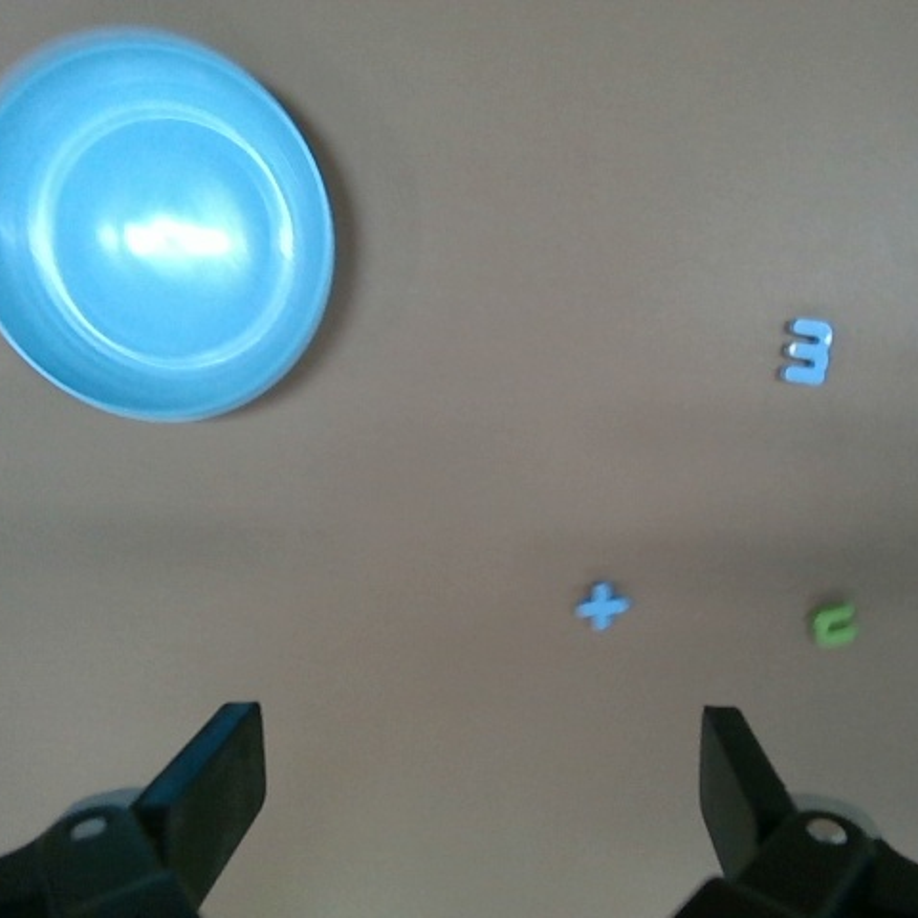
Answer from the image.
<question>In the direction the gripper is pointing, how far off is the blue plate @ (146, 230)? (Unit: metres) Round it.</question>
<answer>0.26 metres.</answer>
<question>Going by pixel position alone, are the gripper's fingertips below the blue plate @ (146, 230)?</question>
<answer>Yes.</answer>
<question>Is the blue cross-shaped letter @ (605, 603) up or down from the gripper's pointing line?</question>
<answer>Down.</answer>
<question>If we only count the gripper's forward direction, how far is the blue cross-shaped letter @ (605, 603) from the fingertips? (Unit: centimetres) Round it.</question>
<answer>29 centimetres.</answer>
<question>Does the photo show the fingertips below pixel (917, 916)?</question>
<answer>No.</answer>
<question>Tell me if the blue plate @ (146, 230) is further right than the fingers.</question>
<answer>No.</answer>
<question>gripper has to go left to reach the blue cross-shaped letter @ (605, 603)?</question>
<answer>No.</answer>
